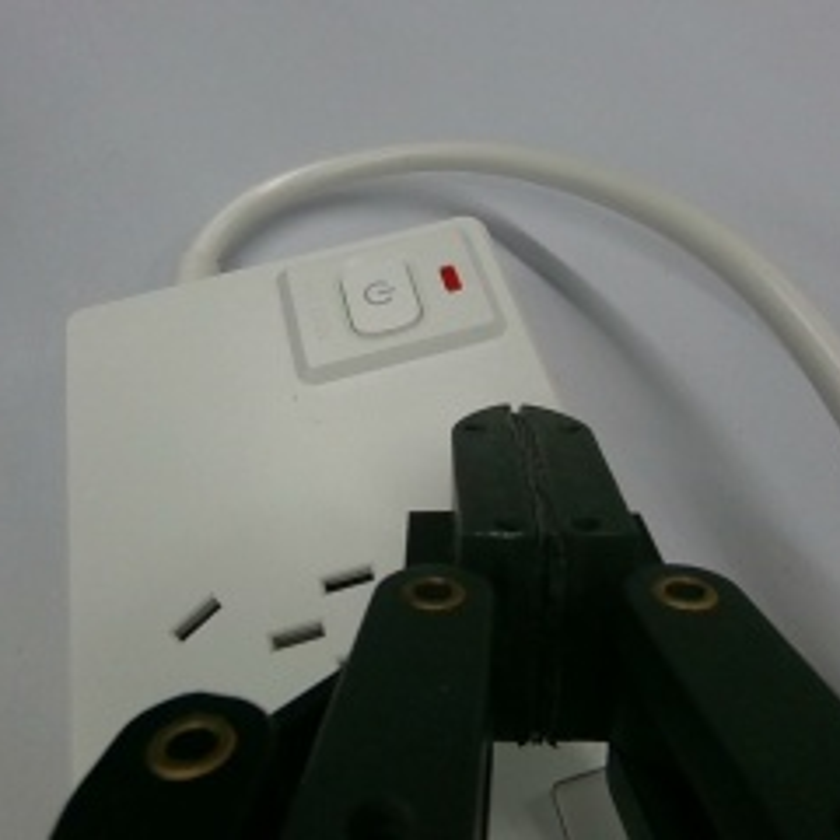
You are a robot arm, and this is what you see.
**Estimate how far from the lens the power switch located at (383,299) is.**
Maybe 14.0 cm.

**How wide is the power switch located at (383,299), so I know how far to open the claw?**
Approximately 1.2 cm.

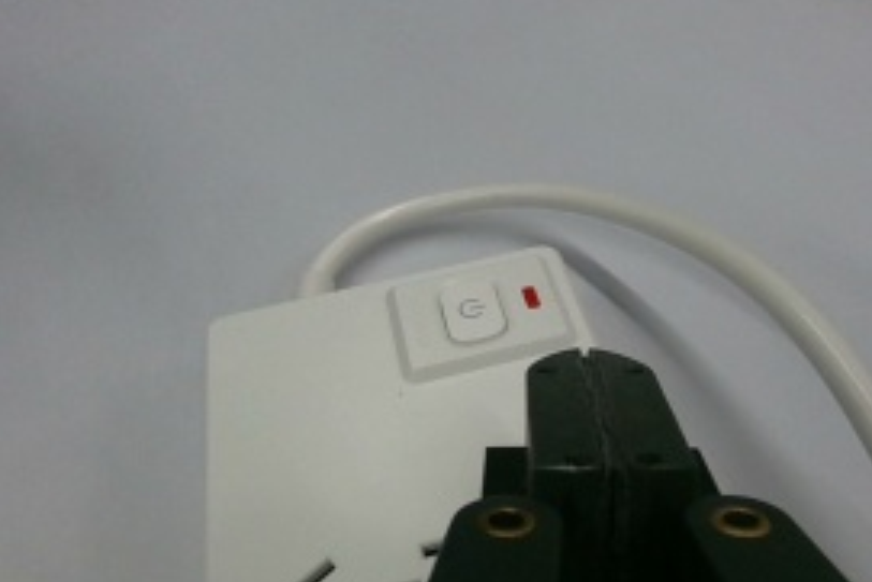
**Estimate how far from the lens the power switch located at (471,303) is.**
Maybe 15.6 cm.

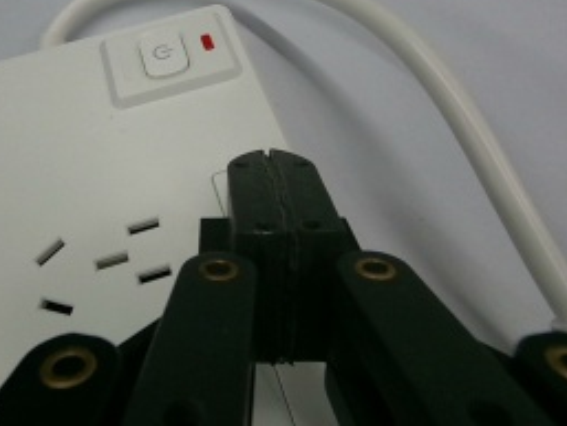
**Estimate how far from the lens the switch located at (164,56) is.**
Maybe 14.0 cm.

